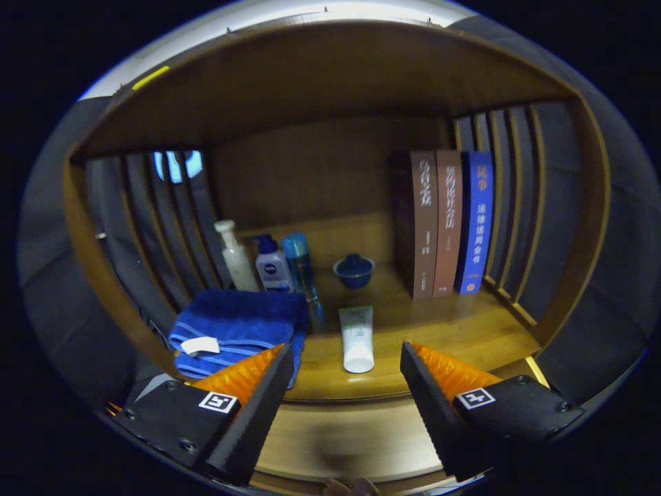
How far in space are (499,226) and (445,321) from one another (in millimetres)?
217

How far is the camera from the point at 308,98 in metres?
0.24

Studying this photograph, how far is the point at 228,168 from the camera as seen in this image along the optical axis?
431mm

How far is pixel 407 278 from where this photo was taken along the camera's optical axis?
385mm

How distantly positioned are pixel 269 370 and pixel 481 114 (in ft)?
1.55

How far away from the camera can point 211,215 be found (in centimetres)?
43.5

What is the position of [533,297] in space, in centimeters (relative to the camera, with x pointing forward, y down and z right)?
(59.7, 21.4, 79.6)

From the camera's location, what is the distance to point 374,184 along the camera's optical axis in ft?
1.44

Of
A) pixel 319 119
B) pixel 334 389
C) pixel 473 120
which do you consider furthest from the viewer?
pixel 319 119

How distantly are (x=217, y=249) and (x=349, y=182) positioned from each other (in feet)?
1.04

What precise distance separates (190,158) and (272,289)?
0.36 meters

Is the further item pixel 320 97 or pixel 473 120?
pixel 473 120

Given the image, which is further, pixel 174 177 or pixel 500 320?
pixel 174 177

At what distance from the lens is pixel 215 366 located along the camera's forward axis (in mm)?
217

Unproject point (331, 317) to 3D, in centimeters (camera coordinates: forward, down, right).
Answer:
(34.9, 12.8, 0.1)

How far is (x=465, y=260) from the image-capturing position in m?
0.31

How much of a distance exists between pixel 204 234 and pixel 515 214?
0.54 metres

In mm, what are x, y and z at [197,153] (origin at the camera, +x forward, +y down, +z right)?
(385, -235, -292)

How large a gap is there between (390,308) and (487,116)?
411mm

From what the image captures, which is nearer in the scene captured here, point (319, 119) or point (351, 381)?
point (351, 381)

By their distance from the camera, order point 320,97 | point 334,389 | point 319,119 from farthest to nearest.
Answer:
point 319,119
point 320,97
point 334,389

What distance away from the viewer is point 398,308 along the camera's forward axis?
34.2cm

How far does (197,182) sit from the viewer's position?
0.40 metres
